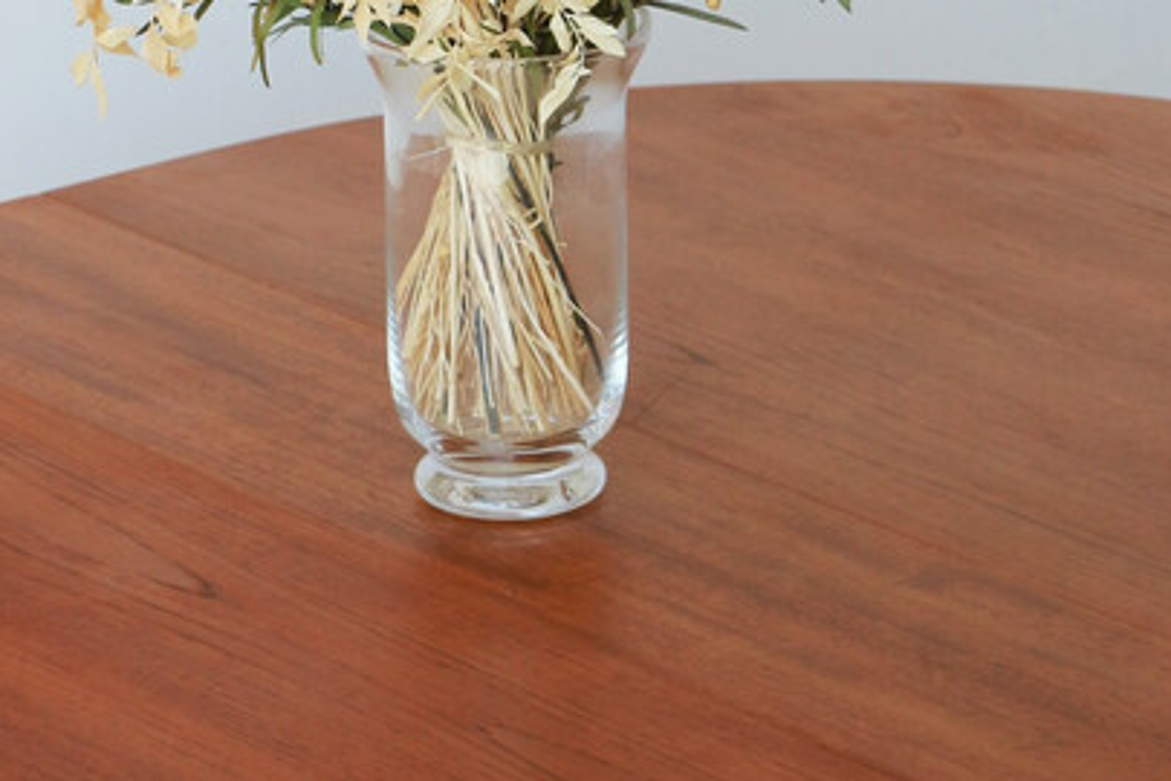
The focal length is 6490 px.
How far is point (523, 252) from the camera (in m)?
3.46
